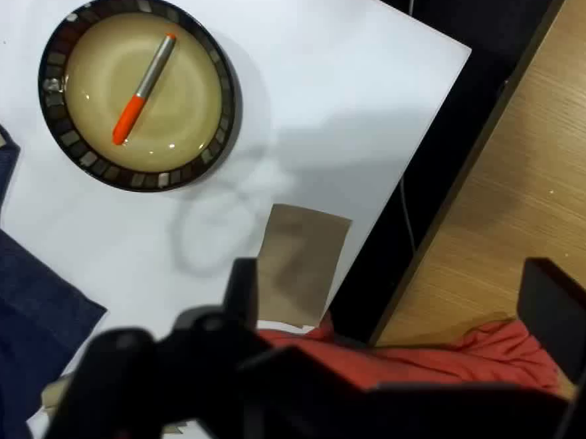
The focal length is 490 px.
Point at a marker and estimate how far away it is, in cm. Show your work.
Location: (143, 89)
Edge pixels: (115, 144), (173, 34)
Apparent span = √((173 - 115)² + (144 - 34)²) = 124 px
Actual span ≈ 13.8 cm
Depth = focal length · actual span / apparent span = 490 · 13.8 / 124 = 54.5 cm
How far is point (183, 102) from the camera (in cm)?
55.0
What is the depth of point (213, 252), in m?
0.633
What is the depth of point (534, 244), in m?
0.625
